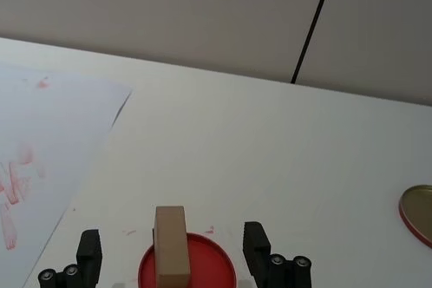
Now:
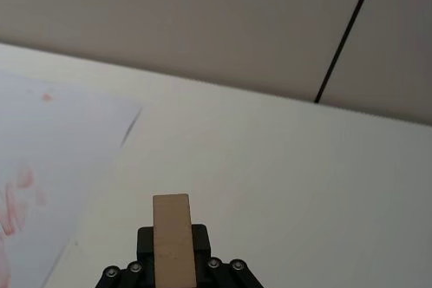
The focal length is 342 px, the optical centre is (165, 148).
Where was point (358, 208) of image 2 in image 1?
[326, 173]
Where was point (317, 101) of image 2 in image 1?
[293, 81]
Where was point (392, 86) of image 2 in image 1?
[358, 65]
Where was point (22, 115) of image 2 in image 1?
[21, 101]
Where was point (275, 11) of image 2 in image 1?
[249, 0]
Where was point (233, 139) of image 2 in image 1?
[214, 117]
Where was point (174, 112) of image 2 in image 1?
[160, 95]
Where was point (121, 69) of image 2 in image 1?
[110, 58]
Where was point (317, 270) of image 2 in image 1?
[287, 225]
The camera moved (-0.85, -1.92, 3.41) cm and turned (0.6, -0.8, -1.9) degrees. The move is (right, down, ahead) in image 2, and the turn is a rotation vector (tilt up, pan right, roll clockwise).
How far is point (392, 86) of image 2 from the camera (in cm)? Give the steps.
Same point in image 1: (358, 65)
Lens distortion: small
Corrected for the turn = (358, 65) rotated by (-0.6, 0.8, 1.9) degrees = (366, 75)
Shift in x = 366 - 392 = -26 px
Pixels from centre = 366 - 165 = 201 px
Depth = (focal length × move right - pixels from centre × move ahead) / shift = (342 × (-0.85) - 201 × 3.41) / (-26) = (-290.7 - 685.41) / (-26) = -976.11 / (-26) = 37.5 cm
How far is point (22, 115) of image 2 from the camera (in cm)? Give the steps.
Same point in image 1: (21, 101)
Lens distortion: small
Corrected for the turn = (21, 101) rotated by (-0.6, 0.8, 1.9) degrees = (28, 100)
Shift in y = 100 - 115 = -15 px
Pixels from centre = 100 - 148 = -48 px
Depth = (focal length × move down - pixels from centre × move ahead) / shift = (342 × (-1.92) - (-48) × 3.41) / (-15) = (-656.64 - (-163.68)) / (-15) = -492.96 / (-15) = 32.9 cm
